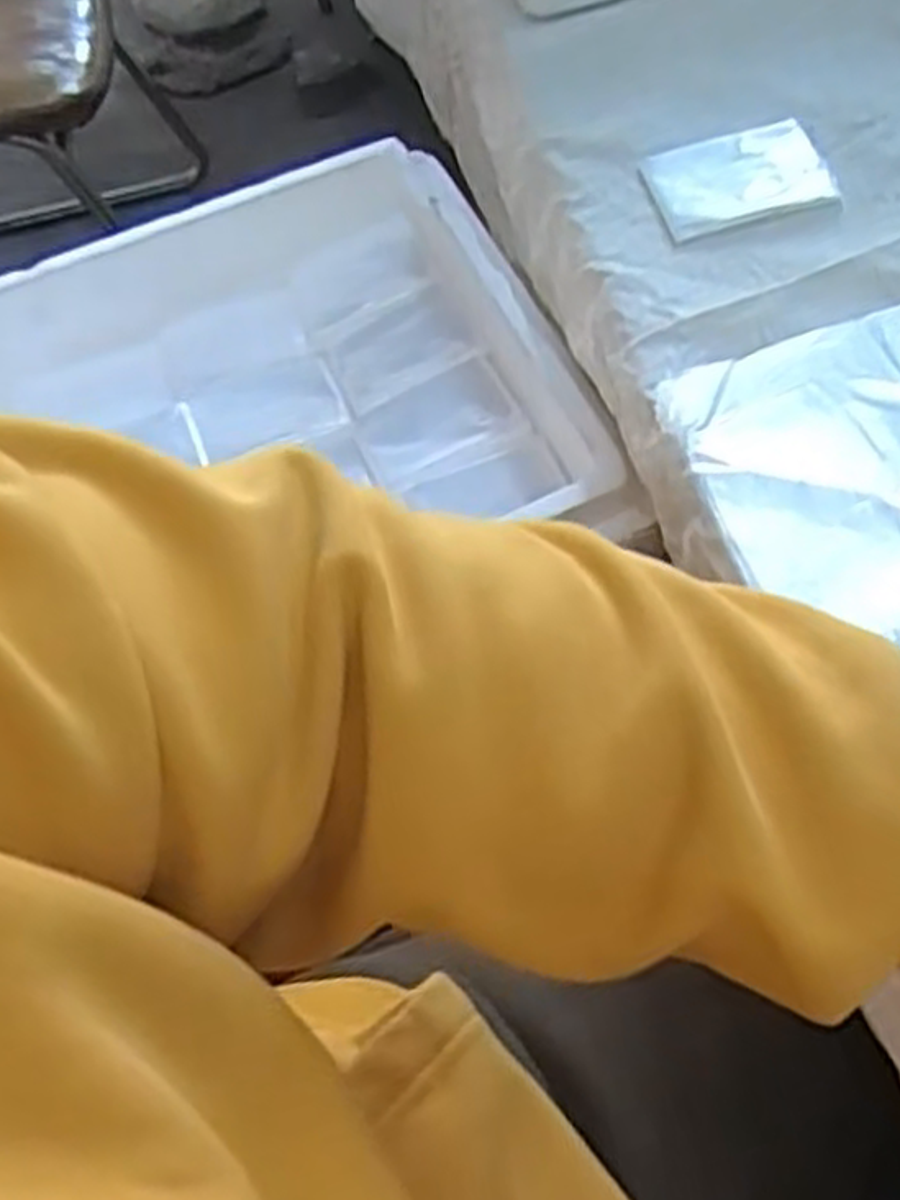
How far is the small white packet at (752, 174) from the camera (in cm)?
57.8
